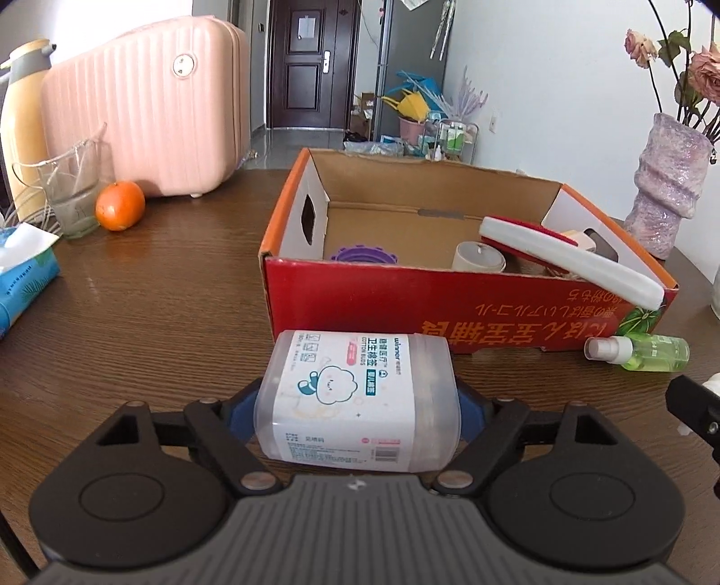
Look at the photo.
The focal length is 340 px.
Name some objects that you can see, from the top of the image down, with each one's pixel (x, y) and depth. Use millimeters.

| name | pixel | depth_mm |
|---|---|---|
| pink suitcase | [172, 96] | 287 |
| orange fruit | [120, 205] | 294 |
| red cardboard box | [350, 242] | 318 |
| purple plastic lid | [358, 253] | 269 |
| white tape roll | [475, 257] | 277 |

